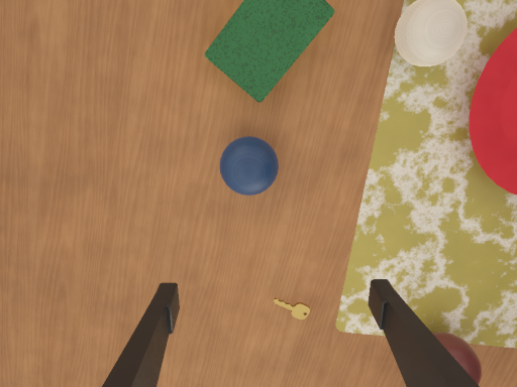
1. How far forward must the end effector still travel before its fingertips draw even with the ball at pixel 430,31?
187 mm
2. With depth held fixed, what translation aligns the gripper with the key?
right 43 mm, then down 184 mm
3. how far ahead along the gripper direction is the sponge
218 mm
4. How far sideways must you move the gripper to be aligned with the ball at pixel 430,31?
right 136 mm
5. Give the vertical distance between the gripper's pointing direction and the sponge in the hand-mounted camera view.
up 108 mm
6. Homework: in the wrist camera image, how far above or below the gripper axis is the point at 275,19?
up 125 mm
